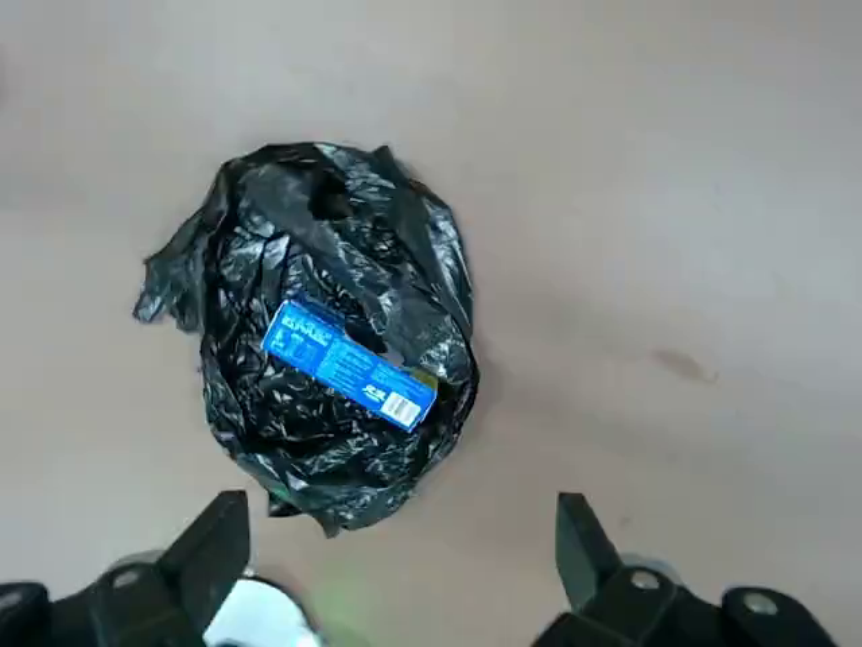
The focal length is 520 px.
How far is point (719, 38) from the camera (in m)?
0.49
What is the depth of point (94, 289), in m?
0.56
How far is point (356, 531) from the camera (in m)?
0.65
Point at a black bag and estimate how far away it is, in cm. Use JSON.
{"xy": [325, 223], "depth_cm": 44.2}
